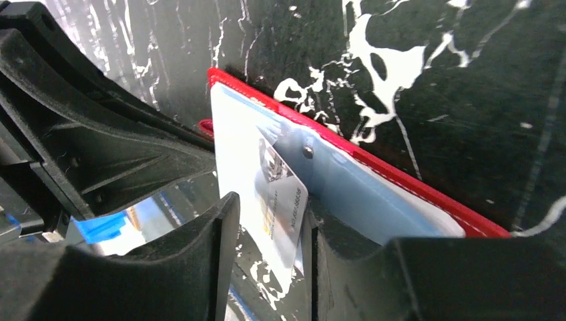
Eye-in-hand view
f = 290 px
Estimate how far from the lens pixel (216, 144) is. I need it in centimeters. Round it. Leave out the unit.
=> 17
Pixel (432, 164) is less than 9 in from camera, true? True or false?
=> true
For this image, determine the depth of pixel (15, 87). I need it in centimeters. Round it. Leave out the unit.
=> 11
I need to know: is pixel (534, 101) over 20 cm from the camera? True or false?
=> false
